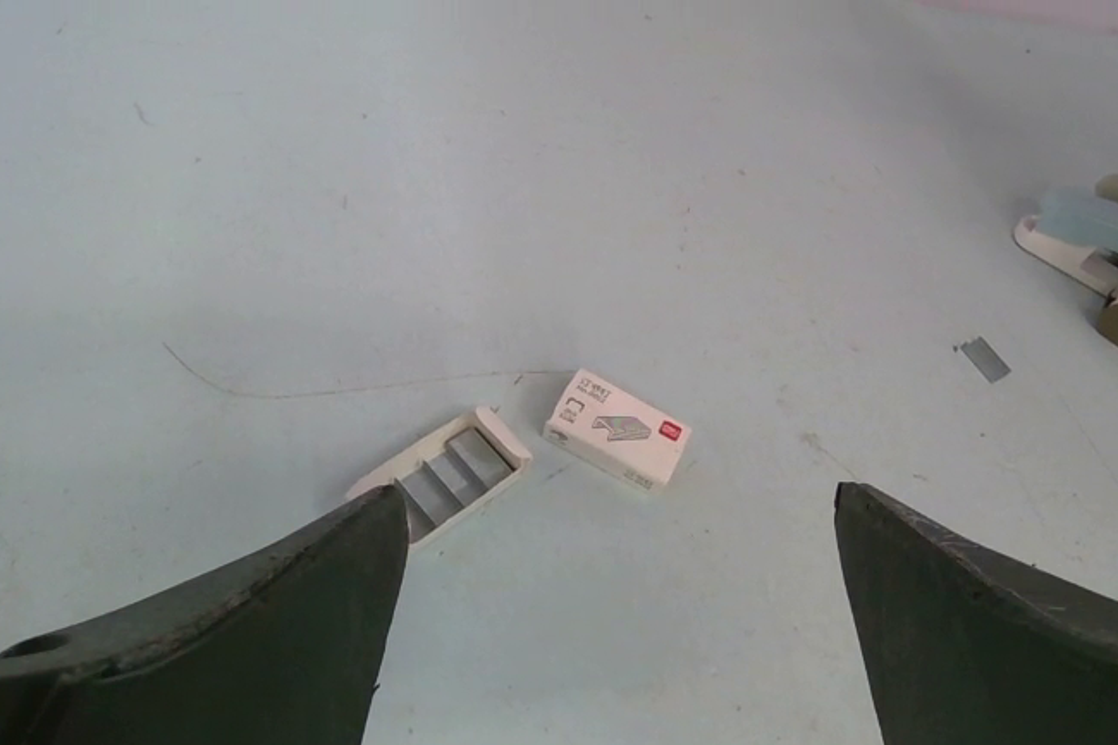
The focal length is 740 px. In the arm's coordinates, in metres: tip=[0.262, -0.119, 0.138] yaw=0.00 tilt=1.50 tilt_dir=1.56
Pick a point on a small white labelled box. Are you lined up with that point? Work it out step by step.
Small white labelled box: at (621, 434)
Where the gripper would land if it went straight down: (527, 683)
Error right in the picture ≈ 0.028 m
Error up in the picture ≈ 0.094 m
Picture right, in the arm's axes = (cos(yaw), sin(yaw)) = (cos(0.00), sin(0.00)) = (1.000, 0.000)
Picture up, in the arm's axes = (-sin(yaw), cos(yaw)) = (0.000, 1.000)
Move = error right · picture right + error up · picture up = 0.028 · (1.000, 0.000) + 0.094 · (0.000, 1.000) = (0.028, 0.094) m
Target = tip + move = (0.262, -0.119) + (0.028, 0.094) = (0.290, -0.025) m
Distance to move = √(0.028² + 0.094²) = 0.098 m
Lined up (within 0.02 m)? 0.098 ≥ 0.02, so no
